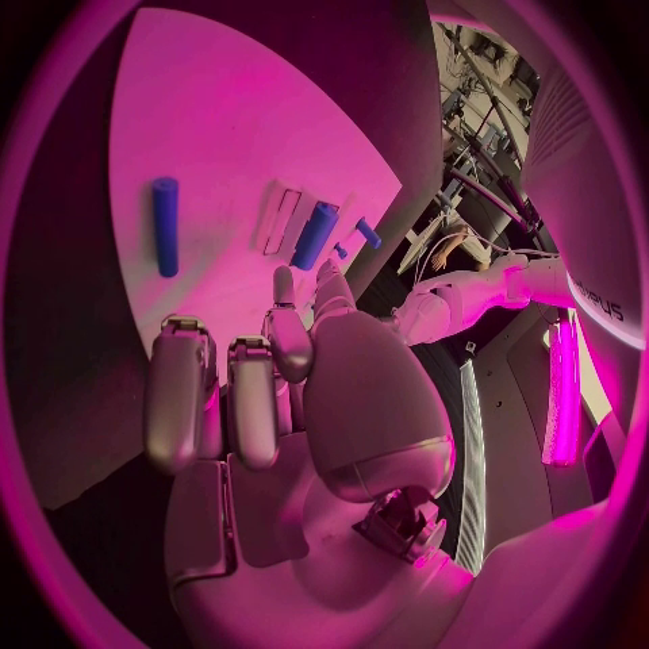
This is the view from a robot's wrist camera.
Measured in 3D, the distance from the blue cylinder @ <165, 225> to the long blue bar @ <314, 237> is 13 cm.
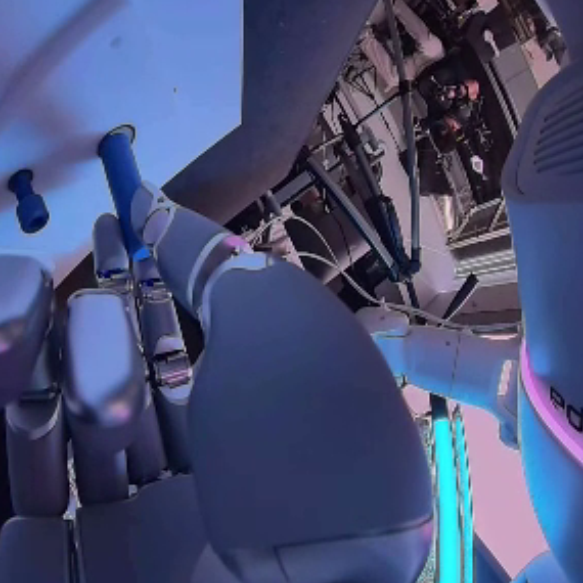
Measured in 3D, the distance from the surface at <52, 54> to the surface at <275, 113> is 24 cm.
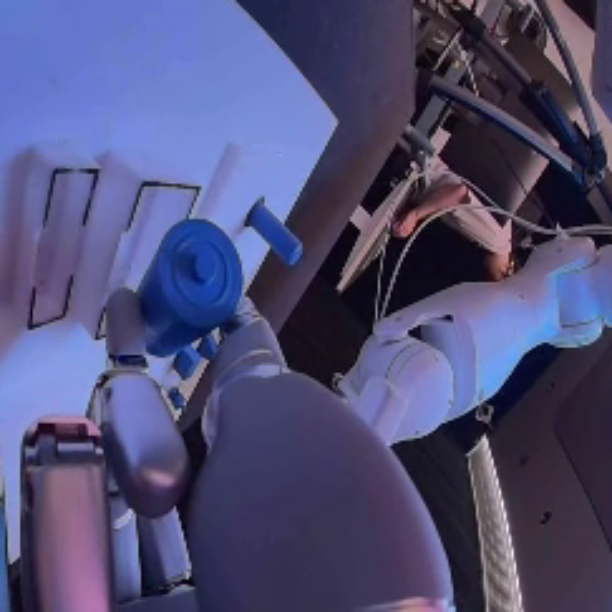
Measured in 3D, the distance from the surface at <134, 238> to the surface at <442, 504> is 239 cm.
